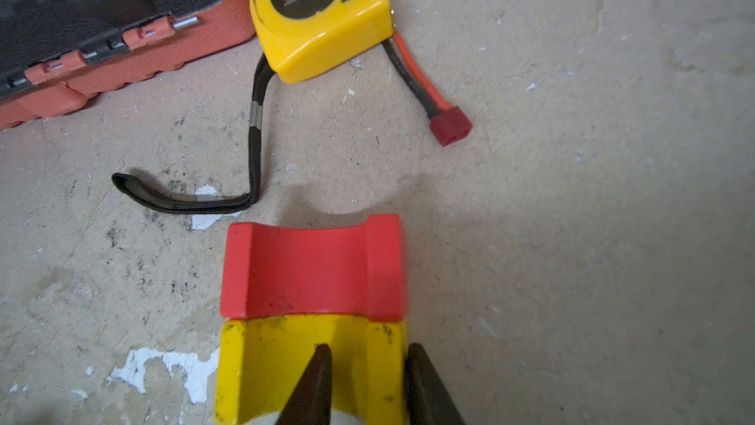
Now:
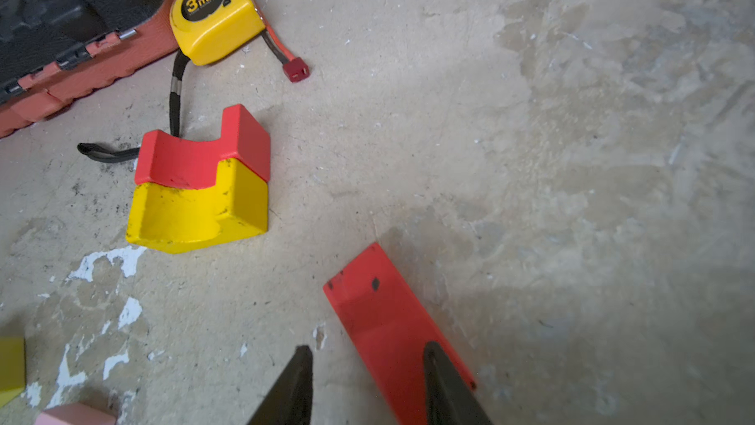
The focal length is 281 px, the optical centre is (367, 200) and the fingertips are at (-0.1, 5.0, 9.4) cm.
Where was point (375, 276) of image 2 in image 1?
out of view
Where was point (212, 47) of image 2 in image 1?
[314, 62]
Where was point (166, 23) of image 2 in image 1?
[242, 9]
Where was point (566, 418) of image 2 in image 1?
out of view
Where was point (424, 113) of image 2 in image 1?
[681, 257]
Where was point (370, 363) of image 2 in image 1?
out of view
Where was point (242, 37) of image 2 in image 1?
[357, 48]
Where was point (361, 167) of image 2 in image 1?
[566, 327]
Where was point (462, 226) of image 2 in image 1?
out of view
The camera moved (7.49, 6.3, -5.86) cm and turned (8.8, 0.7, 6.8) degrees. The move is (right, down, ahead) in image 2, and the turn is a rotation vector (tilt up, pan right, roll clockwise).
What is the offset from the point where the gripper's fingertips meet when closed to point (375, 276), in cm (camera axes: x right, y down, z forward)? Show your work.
Match in image 1: out of view, so can't triangulate
Depth by eye: about 11.3 cm
Right of the camera: about 0.3 cm
Down from the camera: about 2.8 cm
Offset = (right, down, depth) - fingertips = (0.3, 2.8, 11.3) - (-0.1, 5.0, 9.4) = (0.4, -2.2, 1.9) cm
Would closing now pinch that exact spot? no
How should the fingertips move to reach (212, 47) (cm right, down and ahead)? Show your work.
Match in image 1: (314, 62)
Lens distortion: small
With the camera's turn undone = (314, 62) rotated by (-8.8, -0.7, -6.8) degrees = (301, 119)
Parallax in x = 301 - 212 = 89 px
Pixels from centre = 301 - 367 = -66 px
Depth = (focal length * move right - pixels from centre * move ahead) / parallax = (281 * 7.49 - (-66) * (-5.86)) / 89 = (2104.69 - 386.76) / 89 = 1717.93 / 89 = 19.3 cm
Right of the camera: about -10.7 cm
Down from the camera: about -9.9 cm
Offset = (right, down, depth) - fingertips = (-10.7, -9.9, 19.3) - (-0.1, 5.0, 9.4) = (-10.6, -14.9, 9.9) cm
Would closing now pinch that exact spot? no
